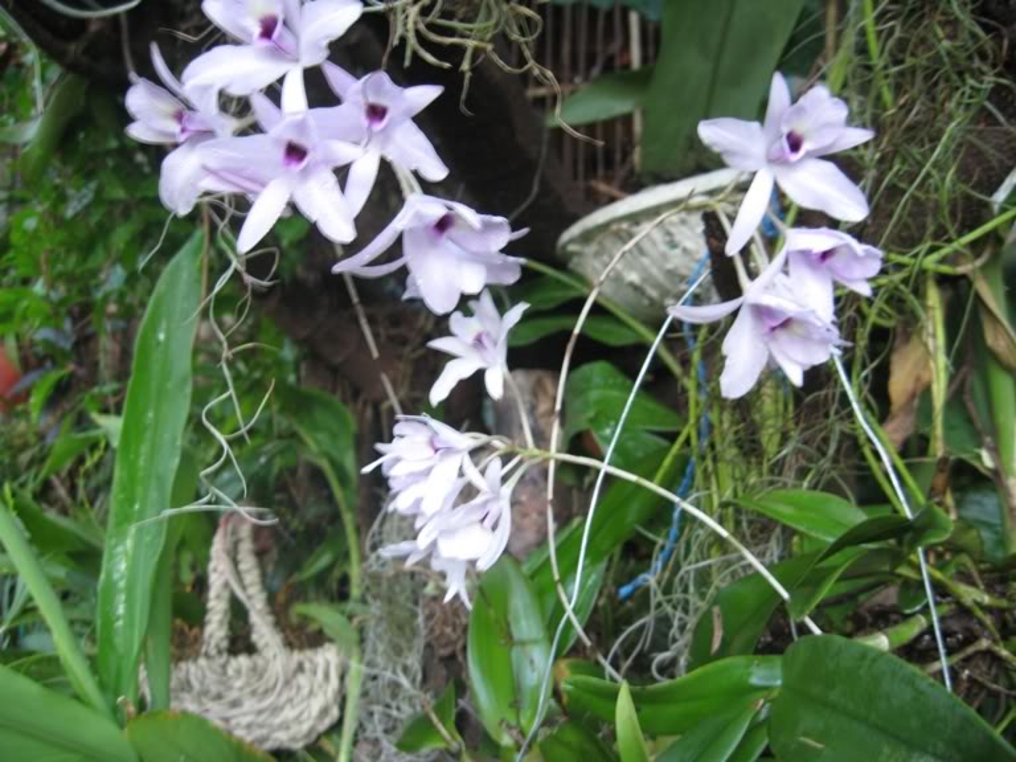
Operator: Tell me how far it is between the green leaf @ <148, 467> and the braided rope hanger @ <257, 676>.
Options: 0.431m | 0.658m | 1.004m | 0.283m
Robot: 0.283m
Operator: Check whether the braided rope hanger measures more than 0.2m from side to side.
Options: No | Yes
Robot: No
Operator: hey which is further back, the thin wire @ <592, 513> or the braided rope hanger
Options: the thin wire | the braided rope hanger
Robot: the braided rope hanger
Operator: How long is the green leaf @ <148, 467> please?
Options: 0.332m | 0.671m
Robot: 0.332m
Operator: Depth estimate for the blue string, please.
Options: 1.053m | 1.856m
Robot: 1.053m
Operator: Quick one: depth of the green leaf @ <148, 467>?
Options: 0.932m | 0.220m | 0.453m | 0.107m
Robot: 0.932m
